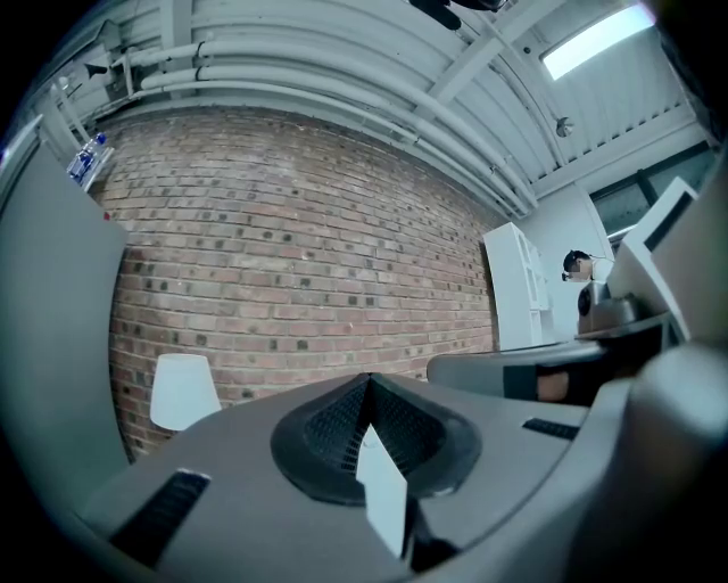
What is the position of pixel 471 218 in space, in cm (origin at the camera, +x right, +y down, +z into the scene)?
(93.9, -61.5, 133.2)

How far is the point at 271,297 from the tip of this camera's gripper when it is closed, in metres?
0.584

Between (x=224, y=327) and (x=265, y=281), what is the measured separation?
0.715ft

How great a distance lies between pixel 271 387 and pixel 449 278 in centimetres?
106.8

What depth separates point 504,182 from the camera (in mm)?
1330

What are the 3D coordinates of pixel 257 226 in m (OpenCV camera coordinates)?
(-0.434, -0.244, 0.600)

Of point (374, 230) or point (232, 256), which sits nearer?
point (232, 256)

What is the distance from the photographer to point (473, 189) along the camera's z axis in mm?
1534

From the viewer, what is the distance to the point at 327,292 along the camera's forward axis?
67.0 cm

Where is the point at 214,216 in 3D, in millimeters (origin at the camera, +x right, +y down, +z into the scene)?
(-607, -280, 526)

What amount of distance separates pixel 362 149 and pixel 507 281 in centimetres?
134.9

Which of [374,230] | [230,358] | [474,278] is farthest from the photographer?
[474,278]

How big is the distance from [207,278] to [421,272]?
967 mm

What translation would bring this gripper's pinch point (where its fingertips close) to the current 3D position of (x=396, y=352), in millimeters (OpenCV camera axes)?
(129, 244, 634)

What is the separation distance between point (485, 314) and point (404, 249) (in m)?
0.816

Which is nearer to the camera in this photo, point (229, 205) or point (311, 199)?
point (229, 205)

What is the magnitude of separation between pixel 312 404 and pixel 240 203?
2.708ft

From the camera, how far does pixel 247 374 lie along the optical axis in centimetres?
48.5

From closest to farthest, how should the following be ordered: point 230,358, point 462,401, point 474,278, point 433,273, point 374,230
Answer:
point 462,401, point 230,358, point 374,230, point 433,273, point 474,278

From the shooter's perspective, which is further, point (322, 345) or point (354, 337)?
point (354, 337)

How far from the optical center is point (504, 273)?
105.2 centimetres

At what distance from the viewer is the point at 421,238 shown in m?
0.969

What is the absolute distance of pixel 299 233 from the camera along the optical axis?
26.35 inches

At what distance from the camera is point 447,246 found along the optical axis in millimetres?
1066

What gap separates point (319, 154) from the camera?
0.797 meters

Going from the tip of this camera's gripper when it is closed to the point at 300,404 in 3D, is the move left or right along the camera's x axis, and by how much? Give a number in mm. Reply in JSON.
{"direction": "left", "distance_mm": 35}

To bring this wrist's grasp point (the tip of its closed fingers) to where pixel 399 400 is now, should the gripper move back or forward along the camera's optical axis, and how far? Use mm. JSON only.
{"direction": "back", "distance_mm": 36}
